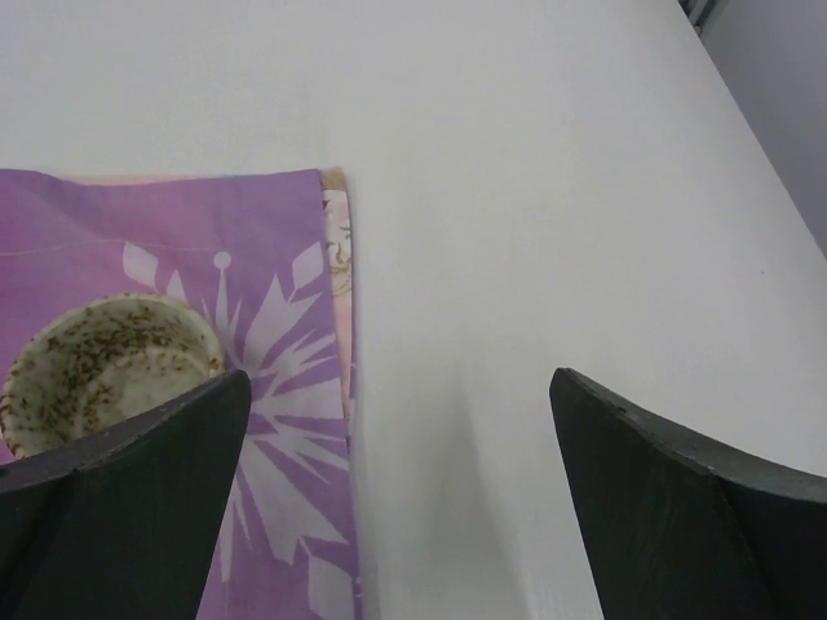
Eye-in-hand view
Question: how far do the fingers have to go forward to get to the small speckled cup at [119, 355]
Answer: 0.040 meters

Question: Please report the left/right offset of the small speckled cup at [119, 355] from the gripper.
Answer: 0.117 meters left

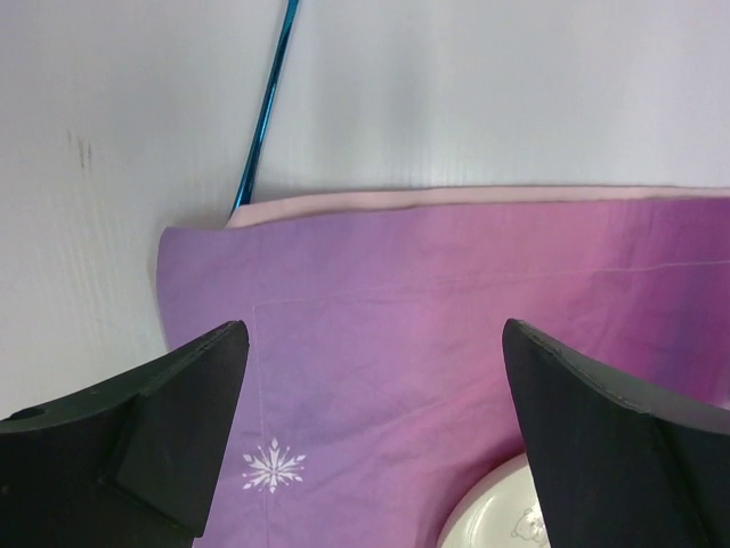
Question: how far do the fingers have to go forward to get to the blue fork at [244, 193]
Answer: 0.100 meters

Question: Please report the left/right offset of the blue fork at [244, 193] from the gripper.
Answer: 0.068 meters left

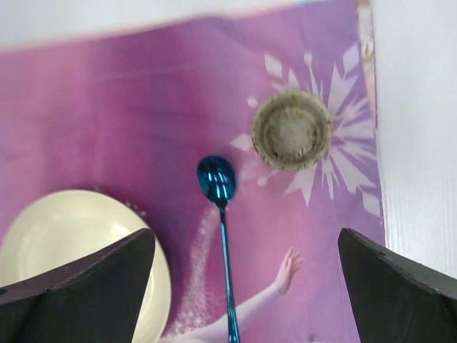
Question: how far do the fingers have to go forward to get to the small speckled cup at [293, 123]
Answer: 0.168 meters

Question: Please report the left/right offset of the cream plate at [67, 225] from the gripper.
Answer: 0.197 meters left

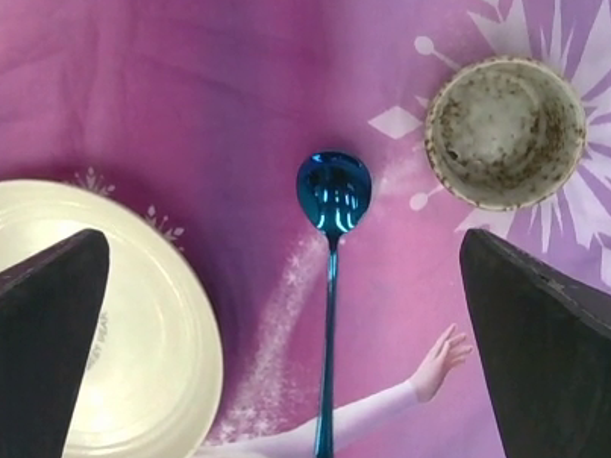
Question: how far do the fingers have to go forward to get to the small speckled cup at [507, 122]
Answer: 0.127 meters

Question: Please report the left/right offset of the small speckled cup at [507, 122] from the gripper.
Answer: 0.111 meters right

